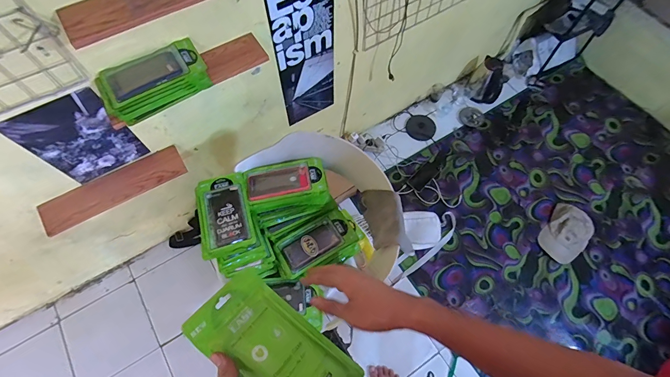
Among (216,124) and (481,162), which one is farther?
(481,162)

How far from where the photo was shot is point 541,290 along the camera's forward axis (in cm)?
137.7

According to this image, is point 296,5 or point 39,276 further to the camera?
point 39,276

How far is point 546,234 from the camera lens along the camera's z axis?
4.926 ft

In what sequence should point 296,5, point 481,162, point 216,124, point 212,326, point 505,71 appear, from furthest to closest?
1. point 505,71
2. point 481,162
3. point 216,124
4. point 296,5
5. point 212,326

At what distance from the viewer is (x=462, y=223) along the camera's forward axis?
151.6cm

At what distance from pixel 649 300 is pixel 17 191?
2.20 meters

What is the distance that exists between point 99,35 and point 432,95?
1501 millimetres

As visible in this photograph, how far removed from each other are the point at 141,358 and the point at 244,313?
118.2 cm

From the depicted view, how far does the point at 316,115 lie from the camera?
4.507ft

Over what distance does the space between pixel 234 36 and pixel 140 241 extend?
93.8cm

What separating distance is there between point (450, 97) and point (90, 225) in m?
1.65

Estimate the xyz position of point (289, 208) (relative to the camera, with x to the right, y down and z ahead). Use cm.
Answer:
(-11.9, 5.2, 89.7)

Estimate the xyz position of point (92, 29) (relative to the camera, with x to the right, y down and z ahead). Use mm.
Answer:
(-421, -277, 592)

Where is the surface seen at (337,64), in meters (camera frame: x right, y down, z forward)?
(0.010, -0.430, 1.180)

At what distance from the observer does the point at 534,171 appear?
65.08 inches

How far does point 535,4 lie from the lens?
1.54 m

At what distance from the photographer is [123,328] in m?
1.33

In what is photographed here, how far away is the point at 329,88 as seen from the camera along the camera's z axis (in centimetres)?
126.8

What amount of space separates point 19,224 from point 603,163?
2314 millimetres

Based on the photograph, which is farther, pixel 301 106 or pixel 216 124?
pixel 301 106

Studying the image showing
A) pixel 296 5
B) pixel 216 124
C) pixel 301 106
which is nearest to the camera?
pixel 296 5

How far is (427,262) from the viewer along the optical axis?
1.44 metres
